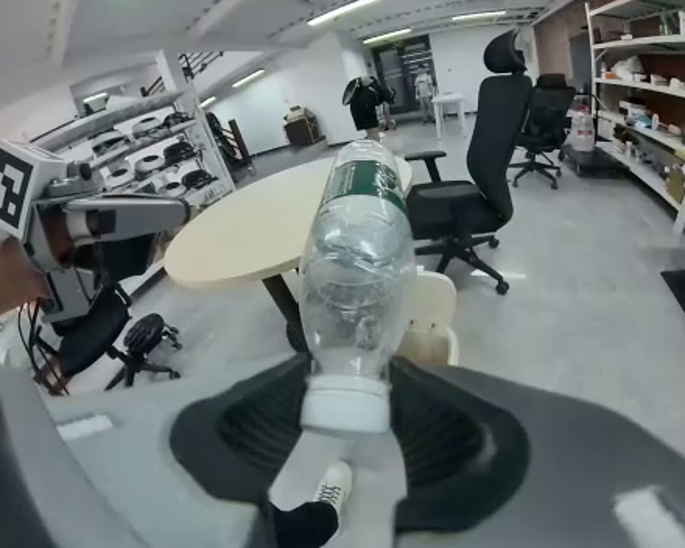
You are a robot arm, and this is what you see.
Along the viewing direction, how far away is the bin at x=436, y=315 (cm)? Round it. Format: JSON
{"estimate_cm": 58}
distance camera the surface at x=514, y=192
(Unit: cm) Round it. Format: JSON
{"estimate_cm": 164}
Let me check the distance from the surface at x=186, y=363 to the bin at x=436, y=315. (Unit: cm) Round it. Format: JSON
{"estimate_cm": 140}
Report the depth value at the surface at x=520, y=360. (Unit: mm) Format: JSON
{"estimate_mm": 771}
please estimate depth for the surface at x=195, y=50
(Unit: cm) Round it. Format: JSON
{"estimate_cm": 205}
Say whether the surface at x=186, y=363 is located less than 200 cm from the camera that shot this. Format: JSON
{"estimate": true}
